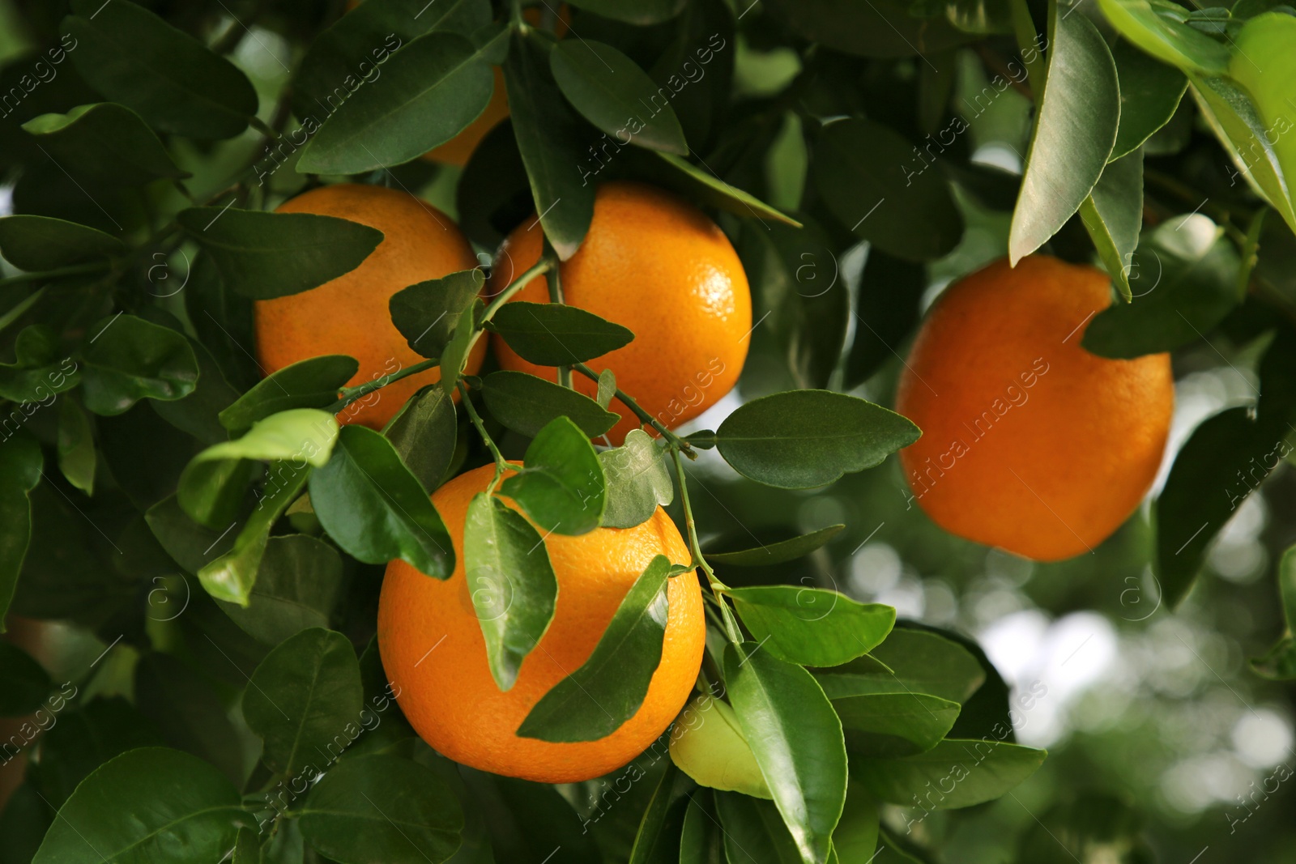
the green leaf at <1066, 131> or the spot at pixel <637, 112> farther away:
spot at pixel <637, 112>
the orange fruit at <573, 634> depth (inches):
13.5
measured distance the green leaf at <1066, 131> to the orange fruit at <573, 634> (inches):
6.4
depth reading for the spot at pixel <432, 553> (inches):
12.0
